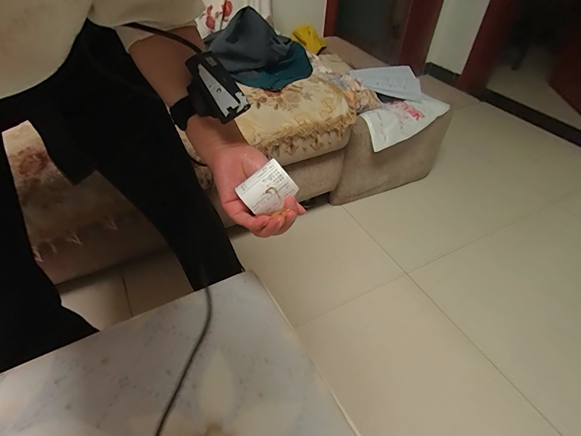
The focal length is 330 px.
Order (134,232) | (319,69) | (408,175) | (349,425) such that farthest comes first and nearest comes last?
(408,175)
(319,69)
(134,232)
(349,425)

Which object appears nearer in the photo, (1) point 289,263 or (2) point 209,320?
(2) point 209,320

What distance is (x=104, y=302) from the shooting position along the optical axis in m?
0.941

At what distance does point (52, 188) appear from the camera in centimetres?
68.9

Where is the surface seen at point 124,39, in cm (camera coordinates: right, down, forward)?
(-17.8, -19.3, 35.7)

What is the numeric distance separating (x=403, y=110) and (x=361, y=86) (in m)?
0.188

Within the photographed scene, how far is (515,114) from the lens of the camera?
7.328ft

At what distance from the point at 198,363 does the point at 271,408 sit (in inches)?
4.14

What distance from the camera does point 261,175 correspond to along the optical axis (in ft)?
1.179

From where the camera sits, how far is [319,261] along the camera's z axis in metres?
1.274

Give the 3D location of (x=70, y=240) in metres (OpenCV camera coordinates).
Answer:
(-0.506, 0.052, 0.764)

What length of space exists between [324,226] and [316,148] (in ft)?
1.383

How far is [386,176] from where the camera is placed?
1344mm

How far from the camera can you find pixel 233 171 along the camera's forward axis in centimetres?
37.9

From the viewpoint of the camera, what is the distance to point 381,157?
1265 millimetres

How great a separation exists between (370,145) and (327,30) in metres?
0.857

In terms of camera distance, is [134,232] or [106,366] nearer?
[106,366]

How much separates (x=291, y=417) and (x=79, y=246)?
674 millimetres

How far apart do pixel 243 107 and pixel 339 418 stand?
13.99 inches

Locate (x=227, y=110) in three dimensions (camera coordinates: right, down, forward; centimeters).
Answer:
(-6.6, -11.2, 34.5)

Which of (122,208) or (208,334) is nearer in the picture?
(208,334)

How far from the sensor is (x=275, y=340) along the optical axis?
1.419 ft

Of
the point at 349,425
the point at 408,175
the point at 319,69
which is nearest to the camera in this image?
the point at 349,425
